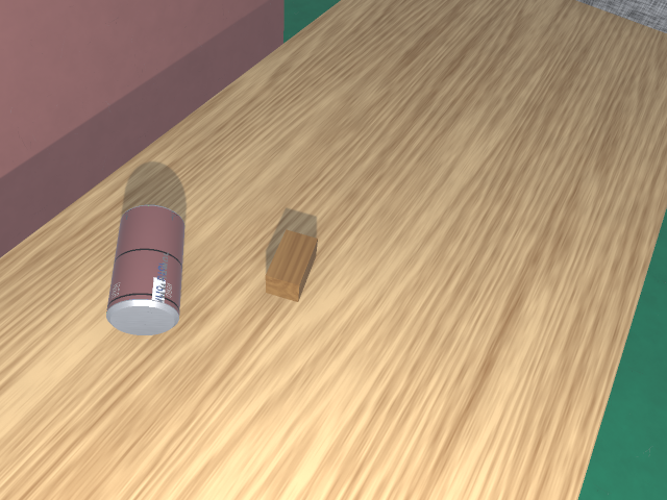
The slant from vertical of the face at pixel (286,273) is 90°.
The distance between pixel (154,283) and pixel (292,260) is 14.1 cm.
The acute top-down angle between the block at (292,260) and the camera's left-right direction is 74°.
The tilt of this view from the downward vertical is 37°.
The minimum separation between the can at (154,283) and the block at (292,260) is 8.4 cm.
